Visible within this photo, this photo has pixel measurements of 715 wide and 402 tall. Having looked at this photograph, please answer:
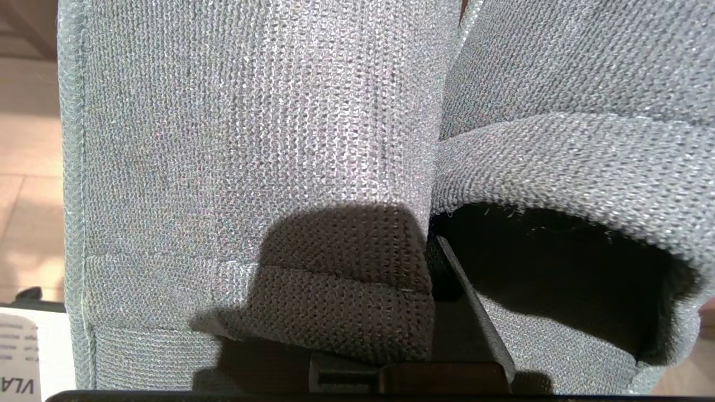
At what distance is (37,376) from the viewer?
0.35 m

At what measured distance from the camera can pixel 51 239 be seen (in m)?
0.62

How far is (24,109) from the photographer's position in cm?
69.3

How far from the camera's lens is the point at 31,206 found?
63.9 centimetres

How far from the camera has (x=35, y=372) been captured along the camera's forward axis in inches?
13.93

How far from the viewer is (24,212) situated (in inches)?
25.01

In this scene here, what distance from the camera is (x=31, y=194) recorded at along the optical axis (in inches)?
25.42

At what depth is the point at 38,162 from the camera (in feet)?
2.18

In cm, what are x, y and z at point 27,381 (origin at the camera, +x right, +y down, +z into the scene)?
(-32.7, 17.8, 35.3)

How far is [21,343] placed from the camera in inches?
14.04
